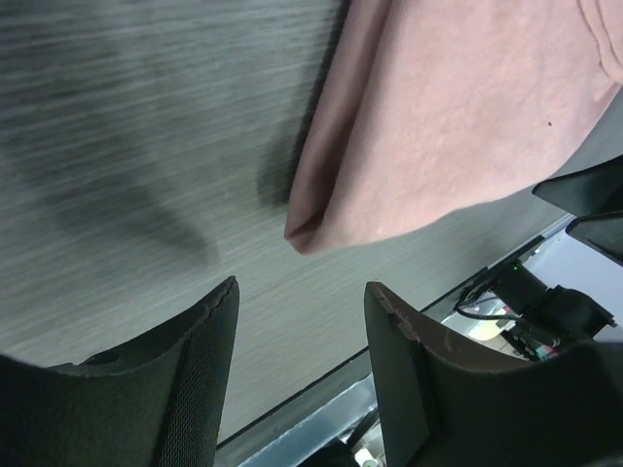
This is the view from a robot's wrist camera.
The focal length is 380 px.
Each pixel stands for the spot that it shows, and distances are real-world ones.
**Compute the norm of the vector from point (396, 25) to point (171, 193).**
Approximately 8.2 centimetres

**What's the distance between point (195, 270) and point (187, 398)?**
Approximately 7.7 centimetres

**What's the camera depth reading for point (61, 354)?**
Approximately 14.0 centimetres

